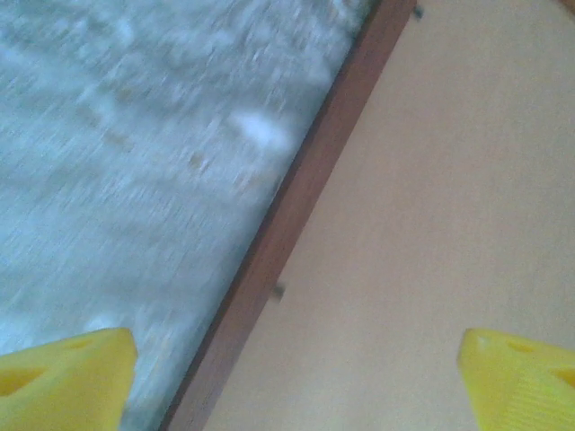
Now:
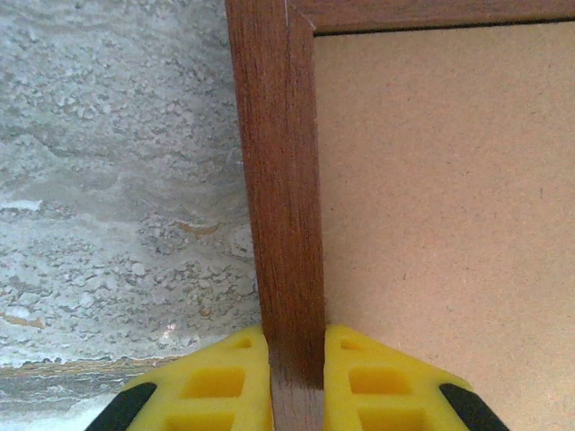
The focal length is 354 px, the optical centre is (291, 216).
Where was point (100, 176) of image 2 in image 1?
[7, 291]
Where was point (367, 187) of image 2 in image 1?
[165, 294]
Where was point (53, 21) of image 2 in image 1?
out of view
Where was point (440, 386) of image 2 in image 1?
on the gripper
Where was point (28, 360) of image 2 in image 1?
out of view
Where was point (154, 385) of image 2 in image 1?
on the gripper
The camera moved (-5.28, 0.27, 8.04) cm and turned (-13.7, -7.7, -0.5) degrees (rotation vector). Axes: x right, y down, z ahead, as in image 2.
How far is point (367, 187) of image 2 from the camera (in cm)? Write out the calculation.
Match in image 1: (165, 294)
Lens distortion: small
With the camera's turn undone = (165, 294) rotated by (13.7, 7.7, 0.5) degrees = (219, 206)
Parallax in x = 219 − 367 = -148 px
Pixels from centre = 219 − 291 = -72 px
Depth = (focal length × move right − pixels from centre × move ahead) ÷ parallax = (354 × (-5.28) − (-72) × 8.04) ÷ (-148) = (-1869.12 − (-578.88)) ÷ (-148) = -1290.24 ÷ (-148) = 8.7 cm
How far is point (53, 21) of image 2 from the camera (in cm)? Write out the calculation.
Match in image 1: out of view, so can't triangulate
Depth by eye ≈ 6.9 cm
